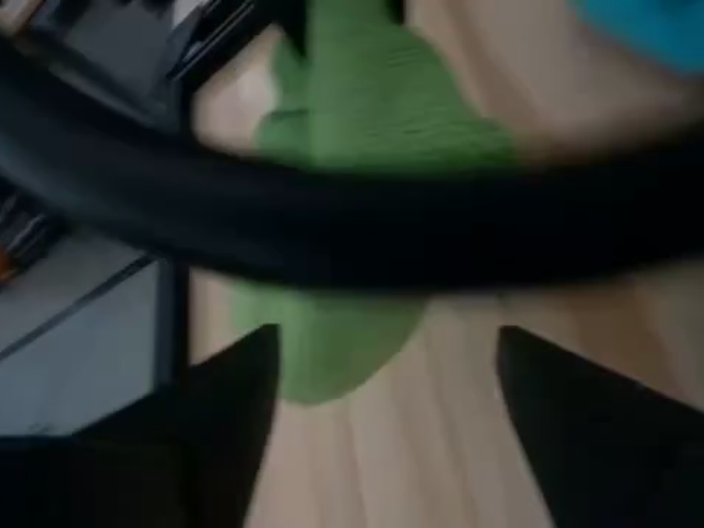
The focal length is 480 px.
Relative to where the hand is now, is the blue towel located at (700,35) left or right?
right
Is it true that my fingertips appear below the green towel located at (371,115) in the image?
yes
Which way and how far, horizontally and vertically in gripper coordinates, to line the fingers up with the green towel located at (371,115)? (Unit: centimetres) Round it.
1 cm left; 5 cm up
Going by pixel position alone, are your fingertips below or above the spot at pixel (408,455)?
above
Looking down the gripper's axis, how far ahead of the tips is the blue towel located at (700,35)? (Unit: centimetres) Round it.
approximately 11 cm
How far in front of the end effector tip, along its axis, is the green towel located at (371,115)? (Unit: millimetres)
approximately 7 mm
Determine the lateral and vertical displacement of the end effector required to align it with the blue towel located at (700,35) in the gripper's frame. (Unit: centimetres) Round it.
12 cm right; 8 cm up
